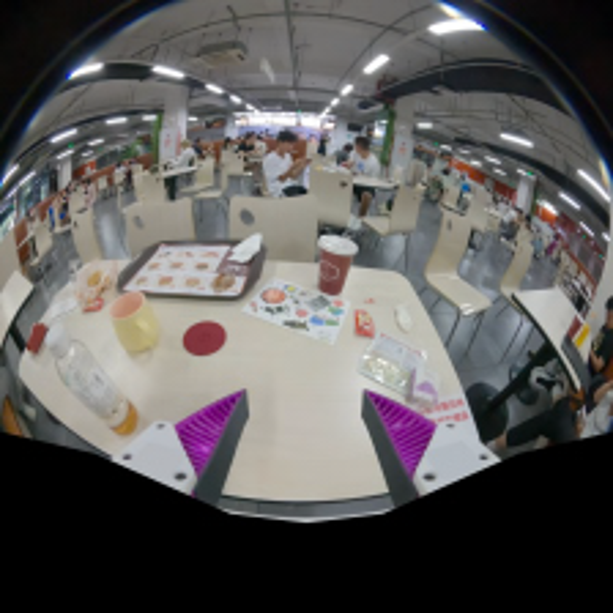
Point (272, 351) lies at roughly 0.44m from the camera.
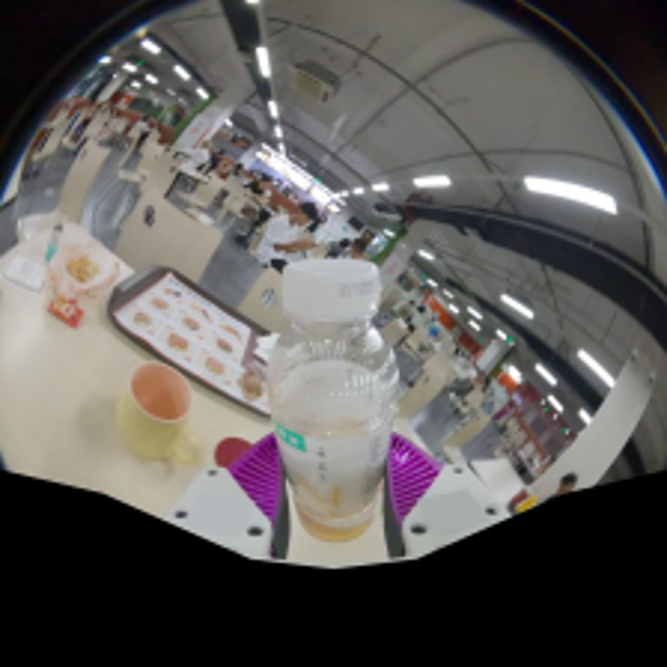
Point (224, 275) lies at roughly 2.68m from the camera.
